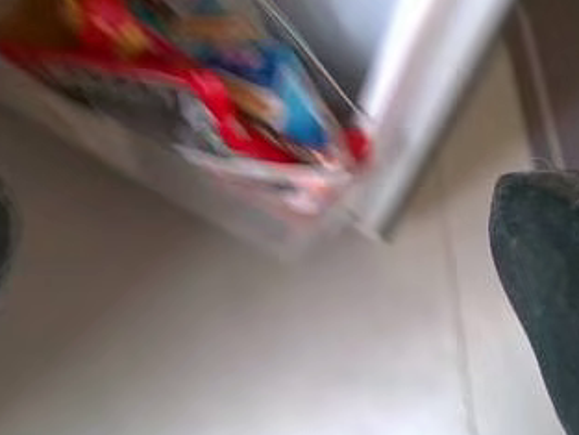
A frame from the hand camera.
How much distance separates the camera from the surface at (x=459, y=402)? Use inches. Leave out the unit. 28.8
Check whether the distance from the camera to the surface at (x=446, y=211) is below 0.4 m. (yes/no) No
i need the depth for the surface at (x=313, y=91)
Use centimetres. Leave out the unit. 53.7
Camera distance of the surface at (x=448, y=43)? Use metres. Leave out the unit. 0.438
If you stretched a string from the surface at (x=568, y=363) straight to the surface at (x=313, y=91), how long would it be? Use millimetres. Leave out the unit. 459
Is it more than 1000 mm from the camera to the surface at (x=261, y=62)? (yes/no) No
